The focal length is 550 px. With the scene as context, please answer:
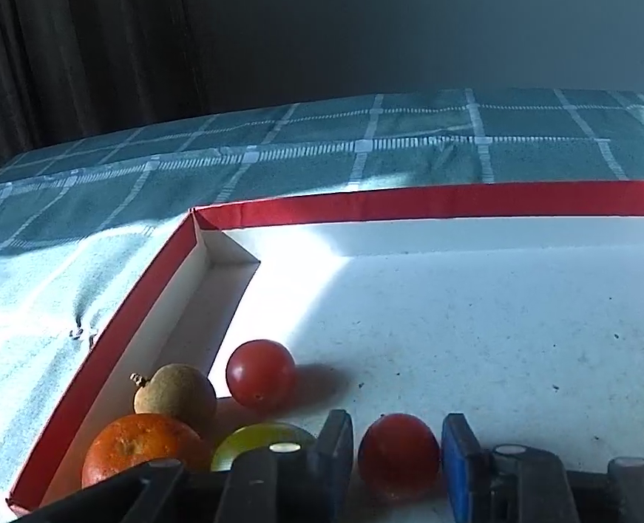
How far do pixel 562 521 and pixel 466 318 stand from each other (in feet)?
0.530

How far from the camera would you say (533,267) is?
0.807 ft

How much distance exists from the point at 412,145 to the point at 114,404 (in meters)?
0.288

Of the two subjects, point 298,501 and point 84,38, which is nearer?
point 298,501

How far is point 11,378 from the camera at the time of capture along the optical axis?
0.800 ft

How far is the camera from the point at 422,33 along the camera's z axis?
101.7 centimetres

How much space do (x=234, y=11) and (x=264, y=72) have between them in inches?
6.31

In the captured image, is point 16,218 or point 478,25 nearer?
point 16,218

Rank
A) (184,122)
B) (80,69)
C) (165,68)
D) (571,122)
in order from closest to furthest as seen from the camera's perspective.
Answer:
(571,122) < (184,122) < (80,69) < (165,68)

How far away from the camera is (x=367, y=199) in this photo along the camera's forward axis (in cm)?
27.2

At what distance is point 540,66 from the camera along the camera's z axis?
3.130ft

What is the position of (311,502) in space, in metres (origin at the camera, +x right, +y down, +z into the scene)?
(-0.003, 0.043, 0.093)

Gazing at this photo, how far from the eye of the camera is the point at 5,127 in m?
0.800

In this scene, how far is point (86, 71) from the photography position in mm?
992

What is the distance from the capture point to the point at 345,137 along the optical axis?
0.446 m

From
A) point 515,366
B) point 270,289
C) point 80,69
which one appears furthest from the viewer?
point 80,69

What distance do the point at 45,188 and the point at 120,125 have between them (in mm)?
706

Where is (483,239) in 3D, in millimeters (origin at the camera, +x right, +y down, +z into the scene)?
(79, -11, 263)

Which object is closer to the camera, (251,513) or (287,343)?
(251,513)

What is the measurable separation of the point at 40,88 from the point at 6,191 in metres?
0.506

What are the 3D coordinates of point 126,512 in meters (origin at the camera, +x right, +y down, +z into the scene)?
(-0.033, 0.040, 0.080)

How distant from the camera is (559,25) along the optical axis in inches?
35.24

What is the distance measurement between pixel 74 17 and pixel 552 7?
0.932 m
